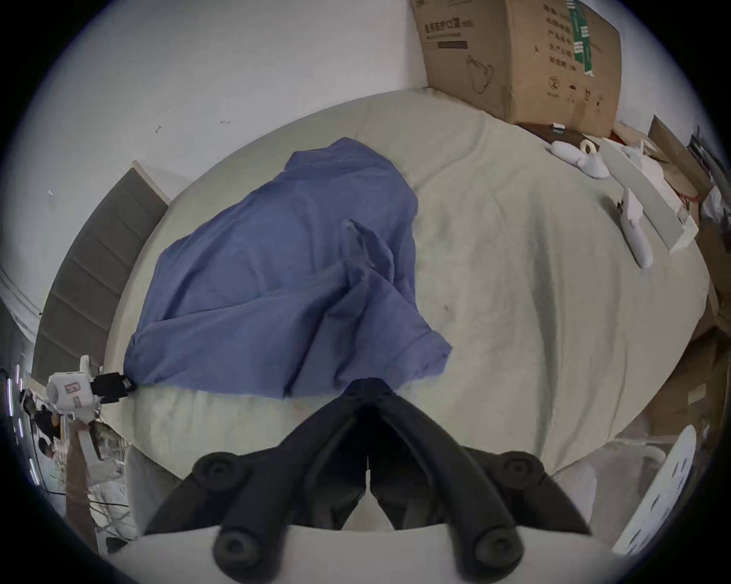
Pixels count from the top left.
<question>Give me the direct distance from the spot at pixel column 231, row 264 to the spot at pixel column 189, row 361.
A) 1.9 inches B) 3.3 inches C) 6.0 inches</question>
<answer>C)</answer>
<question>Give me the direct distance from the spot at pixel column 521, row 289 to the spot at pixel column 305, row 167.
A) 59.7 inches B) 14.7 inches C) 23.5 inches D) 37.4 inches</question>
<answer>B)</answer>
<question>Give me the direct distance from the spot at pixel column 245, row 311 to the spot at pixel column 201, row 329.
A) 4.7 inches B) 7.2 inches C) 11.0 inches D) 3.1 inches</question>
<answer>D)</answer>
